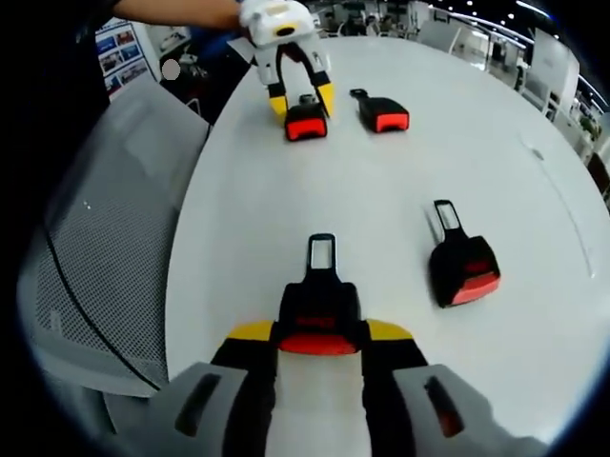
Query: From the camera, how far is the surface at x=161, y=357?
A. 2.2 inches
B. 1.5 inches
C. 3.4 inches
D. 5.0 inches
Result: D. 5.0 inches
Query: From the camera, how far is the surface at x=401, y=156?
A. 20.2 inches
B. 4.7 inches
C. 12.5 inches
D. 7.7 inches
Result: D. 7.7 inches
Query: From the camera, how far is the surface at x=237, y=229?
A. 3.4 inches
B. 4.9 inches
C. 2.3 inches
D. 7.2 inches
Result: D. 7.2 inches
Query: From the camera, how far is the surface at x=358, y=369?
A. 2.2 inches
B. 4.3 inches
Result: B. 4.3 inches
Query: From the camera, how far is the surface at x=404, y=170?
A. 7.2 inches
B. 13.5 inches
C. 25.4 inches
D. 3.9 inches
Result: A. 7.2 inches
